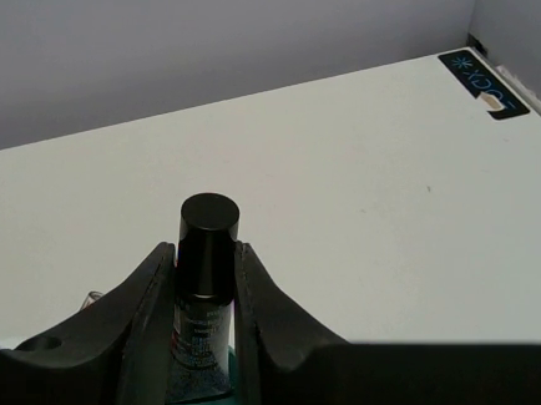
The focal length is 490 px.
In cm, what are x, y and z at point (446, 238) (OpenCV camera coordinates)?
(12.8, 2.6, 36.7)

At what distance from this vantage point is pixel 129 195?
0.41m

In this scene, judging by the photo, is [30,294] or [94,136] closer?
[30,294]

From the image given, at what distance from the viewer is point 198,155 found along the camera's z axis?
0.45 meters

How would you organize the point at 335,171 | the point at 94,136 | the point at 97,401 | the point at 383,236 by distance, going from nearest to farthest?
the point at 97,401
the point at 383,236
the point at 335,171
the point at 94,136

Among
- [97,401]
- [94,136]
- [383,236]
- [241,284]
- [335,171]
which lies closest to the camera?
[97,401]

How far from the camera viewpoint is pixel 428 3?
1.765 ft

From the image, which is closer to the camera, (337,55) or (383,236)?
(383,236)

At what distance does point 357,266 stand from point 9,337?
0.827ft

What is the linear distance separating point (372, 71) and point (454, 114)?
98 millimetres

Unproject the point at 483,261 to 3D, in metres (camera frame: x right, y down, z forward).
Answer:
(0.147, 0.041, 0.353)

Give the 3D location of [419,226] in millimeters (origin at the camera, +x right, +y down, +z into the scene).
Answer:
(111, 18, 377)

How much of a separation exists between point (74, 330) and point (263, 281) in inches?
1.81

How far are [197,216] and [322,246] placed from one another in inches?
9.75

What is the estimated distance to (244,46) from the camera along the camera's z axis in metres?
0.52

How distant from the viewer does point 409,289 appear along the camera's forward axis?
0.34 metres

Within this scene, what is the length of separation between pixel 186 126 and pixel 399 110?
0.667 feet

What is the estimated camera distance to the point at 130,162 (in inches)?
17.48

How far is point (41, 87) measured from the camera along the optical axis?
482 millimetres

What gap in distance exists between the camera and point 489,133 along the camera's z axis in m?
0.44

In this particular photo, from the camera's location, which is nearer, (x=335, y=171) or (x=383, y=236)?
(x=383, y=236)

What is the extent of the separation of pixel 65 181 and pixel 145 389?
14.85 inches

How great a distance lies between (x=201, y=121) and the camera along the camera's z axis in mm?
478
